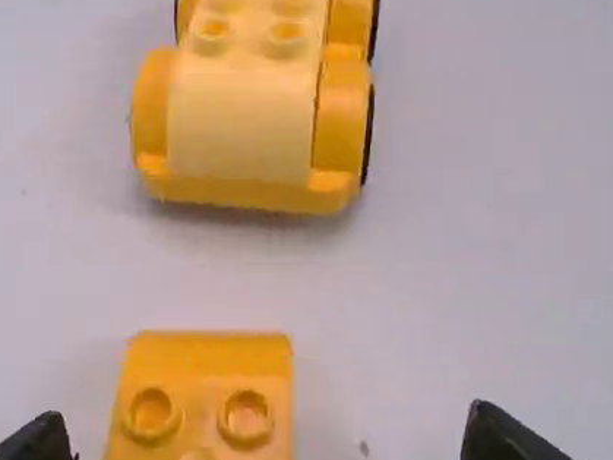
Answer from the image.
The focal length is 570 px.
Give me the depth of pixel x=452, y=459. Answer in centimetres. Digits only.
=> 11.7
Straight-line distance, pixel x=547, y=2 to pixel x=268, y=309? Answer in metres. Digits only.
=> 0.157
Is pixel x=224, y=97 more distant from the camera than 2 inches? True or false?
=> True.
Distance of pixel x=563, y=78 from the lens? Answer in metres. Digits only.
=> 0.186
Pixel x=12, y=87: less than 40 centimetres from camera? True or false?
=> True.
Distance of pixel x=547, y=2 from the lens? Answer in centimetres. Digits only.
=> 21.0
